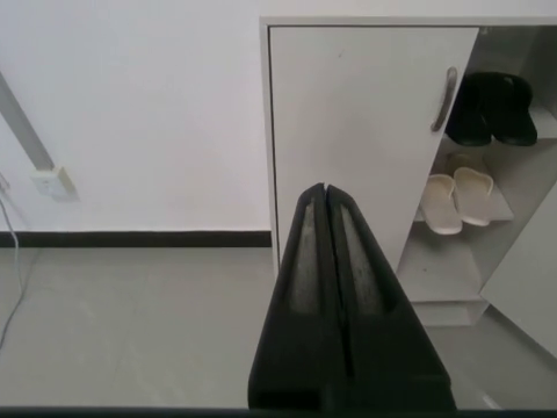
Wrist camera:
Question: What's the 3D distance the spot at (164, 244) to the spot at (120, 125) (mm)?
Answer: 417

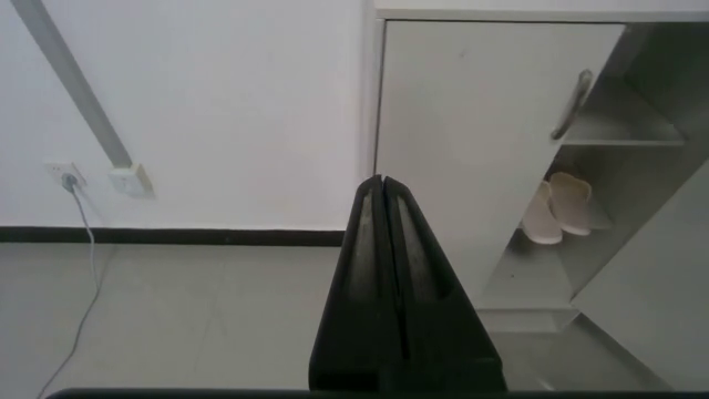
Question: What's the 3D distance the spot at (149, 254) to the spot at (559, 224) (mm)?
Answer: 1099

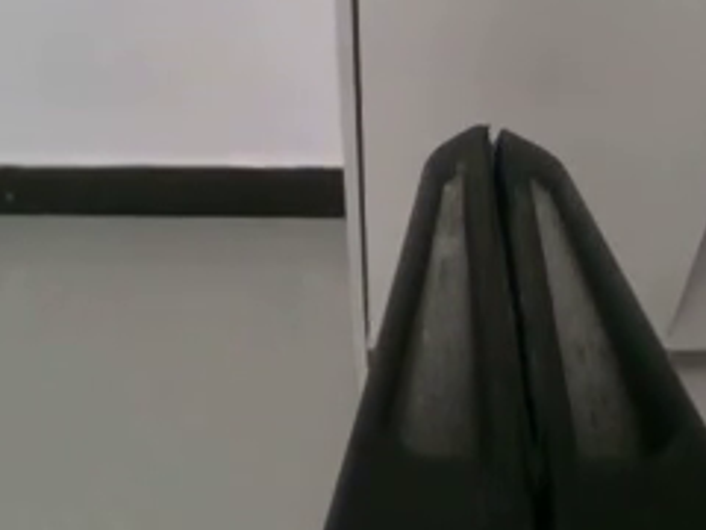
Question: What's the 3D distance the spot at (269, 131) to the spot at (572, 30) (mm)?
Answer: 502

